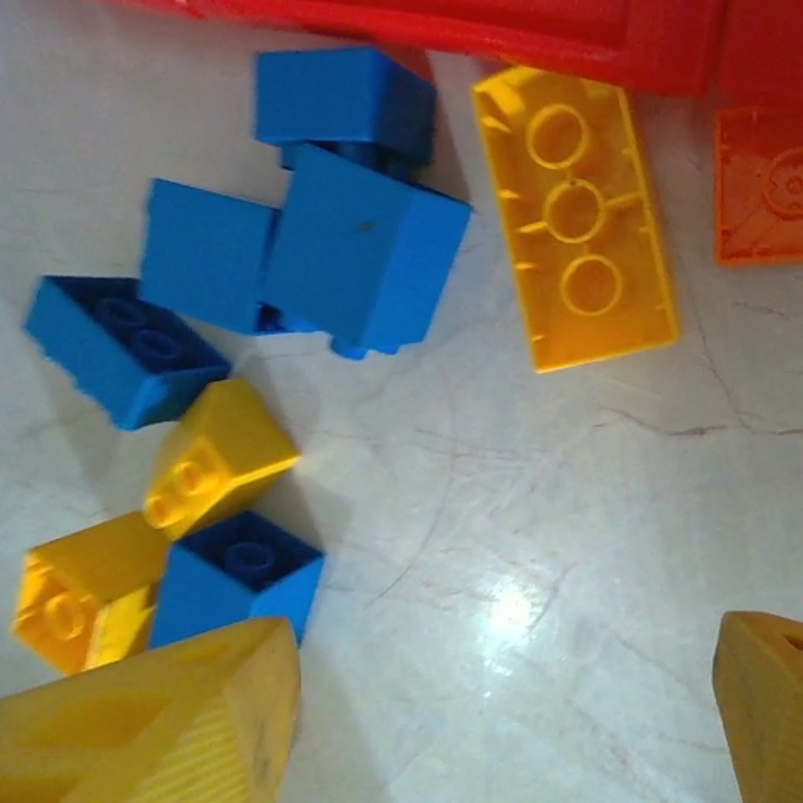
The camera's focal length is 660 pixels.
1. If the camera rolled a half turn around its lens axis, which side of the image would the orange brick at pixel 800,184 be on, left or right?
left
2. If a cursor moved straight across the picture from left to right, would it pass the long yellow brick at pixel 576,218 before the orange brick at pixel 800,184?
yes
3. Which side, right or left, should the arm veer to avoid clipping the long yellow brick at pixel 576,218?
left
